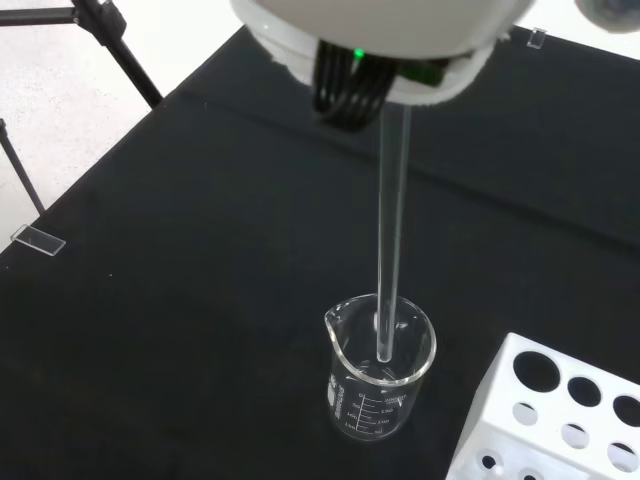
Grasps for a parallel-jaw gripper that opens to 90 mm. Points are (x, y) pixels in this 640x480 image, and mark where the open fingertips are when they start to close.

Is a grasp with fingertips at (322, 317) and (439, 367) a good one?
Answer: Yes

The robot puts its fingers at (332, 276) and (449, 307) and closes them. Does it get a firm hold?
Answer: No

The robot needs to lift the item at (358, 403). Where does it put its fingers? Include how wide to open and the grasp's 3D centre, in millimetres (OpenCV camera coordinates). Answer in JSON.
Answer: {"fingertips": [[310, 339], [438, 375]], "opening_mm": 90, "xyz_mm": [35, 80, 419]}

